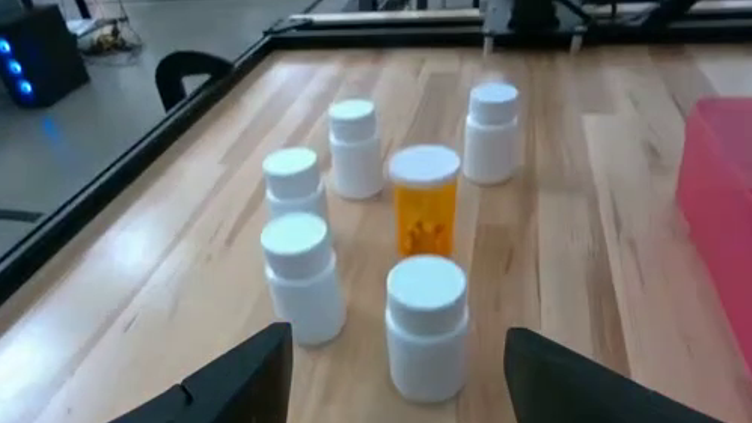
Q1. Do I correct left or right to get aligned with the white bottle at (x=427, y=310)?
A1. My answer: right.

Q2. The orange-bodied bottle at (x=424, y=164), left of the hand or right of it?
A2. Right for the orange-bodied bottle at (x=424, y=164).

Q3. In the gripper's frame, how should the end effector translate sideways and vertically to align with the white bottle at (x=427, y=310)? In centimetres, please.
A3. Go 1.7 cm right and 3.2 cm down.

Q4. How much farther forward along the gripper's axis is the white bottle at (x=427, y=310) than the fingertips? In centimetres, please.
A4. About 9.3 cm along the axis.

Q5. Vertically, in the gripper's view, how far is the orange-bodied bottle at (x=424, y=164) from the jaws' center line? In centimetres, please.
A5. The orange-bodied bottle at (x=424, y=164) is 1.3 cm up.

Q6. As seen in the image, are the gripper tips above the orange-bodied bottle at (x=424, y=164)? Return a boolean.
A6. False.

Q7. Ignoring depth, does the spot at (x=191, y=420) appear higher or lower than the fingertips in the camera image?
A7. The spot at (x=191, y=420) is lower in the camera image.

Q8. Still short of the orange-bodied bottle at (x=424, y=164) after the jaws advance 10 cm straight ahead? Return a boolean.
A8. True

